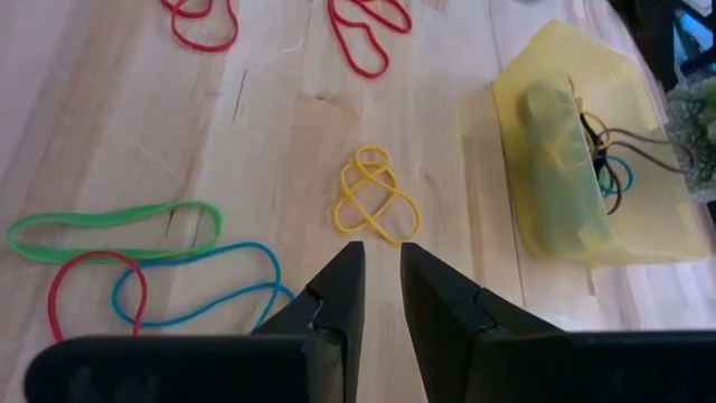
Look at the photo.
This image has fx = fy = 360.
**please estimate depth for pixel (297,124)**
About 219 millimetres.

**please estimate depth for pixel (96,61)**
About 177 millimetres.

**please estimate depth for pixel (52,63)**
About 168 millimetres.

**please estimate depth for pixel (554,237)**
About 250 millimetres.

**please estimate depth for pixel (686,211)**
About 277 millimetres.

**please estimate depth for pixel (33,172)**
About 151 millimetres.

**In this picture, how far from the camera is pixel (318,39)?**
About 250 millimetres.

